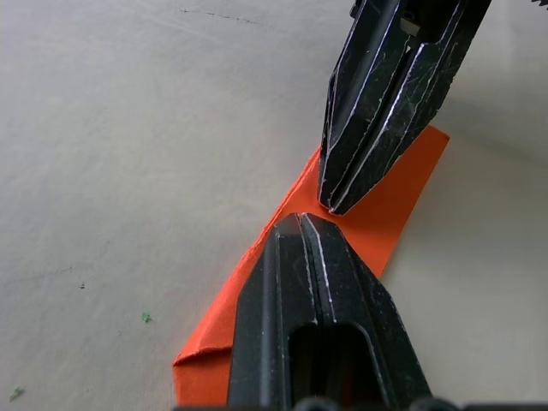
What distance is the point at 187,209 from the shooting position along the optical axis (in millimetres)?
105

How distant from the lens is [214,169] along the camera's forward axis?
0.113m

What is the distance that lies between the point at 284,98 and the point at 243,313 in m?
0.092

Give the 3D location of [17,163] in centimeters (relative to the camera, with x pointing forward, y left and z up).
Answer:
(10.6, 8.1, 1.3)

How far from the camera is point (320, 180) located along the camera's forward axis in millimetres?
101

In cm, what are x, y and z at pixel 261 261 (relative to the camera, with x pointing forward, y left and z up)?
(8.0, 0.3, -1.4)

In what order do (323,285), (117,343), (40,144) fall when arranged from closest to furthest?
(323,285)
(117,343)
(40,144)

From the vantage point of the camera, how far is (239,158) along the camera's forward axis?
116 millimetres

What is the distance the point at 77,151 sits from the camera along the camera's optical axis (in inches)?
4.37

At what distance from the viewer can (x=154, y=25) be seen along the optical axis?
0.147 m

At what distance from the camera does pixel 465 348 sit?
0.319 ft

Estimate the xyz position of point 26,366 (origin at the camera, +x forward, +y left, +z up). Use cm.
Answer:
(8.1, 6.0, -4.0)

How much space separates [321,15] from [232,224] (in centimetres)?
11.7

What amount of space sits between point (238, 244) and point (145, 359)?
38 millimetres

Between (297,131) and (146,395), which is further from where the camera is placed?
(297,131)

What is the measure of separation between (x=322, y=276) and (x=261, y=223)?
0.141 ft

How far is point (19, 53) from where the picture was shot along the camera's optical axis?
0.131 meters

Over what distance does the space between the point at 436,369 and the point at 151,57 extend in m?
0.149

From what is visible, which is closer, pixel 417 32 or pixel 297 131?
pixel 417 32

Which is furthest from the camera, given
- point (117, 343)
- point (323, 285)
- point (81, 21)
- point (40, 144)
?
point (81, 21)

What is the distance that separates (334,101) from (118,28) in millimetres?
110

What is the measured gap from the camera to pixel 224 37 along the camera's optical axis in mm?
147

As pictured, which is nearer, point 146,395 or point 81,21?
point 146,395
